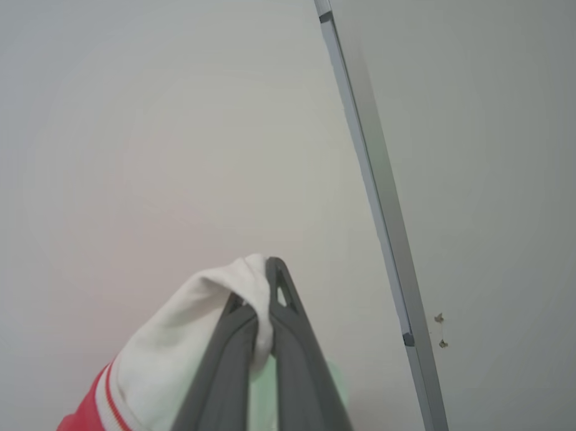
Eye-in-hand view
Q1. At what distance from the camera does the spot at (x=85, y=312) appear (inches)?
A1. 13.2

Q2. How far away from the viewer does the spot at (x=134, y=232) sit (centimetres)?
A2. 33.4

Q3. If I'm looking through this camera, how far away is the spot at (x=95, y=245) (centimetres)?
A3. 33.1

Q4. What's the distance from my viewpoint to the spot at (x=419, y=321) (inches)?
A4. 16.0

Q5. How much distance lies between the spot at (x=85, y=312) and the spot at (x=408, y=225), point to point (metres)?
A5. 0.393

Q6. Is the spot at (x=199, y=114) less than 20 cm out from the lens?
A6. No

